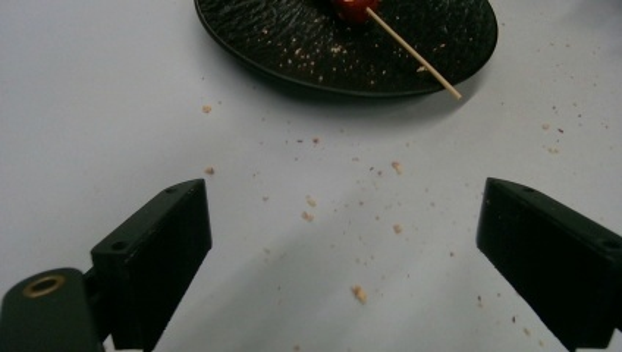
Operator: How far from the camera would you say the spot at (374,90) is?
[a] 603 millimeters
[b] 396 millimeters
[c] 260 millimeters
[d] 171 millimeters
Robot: d
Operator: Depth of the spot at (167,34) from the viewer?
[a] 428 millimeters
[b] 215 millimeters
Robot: b
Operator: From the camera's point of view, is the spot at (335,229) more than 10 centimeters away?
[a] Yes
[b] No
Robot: a
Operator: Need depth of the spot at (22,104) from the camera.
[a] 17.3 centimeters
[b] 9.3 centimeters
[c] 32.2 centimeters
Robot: a
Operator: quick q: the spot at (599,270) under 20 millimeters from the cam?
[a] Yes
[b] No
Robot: b
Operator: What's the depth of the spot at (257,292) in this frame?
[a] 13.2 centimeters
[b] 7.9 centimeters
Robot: a
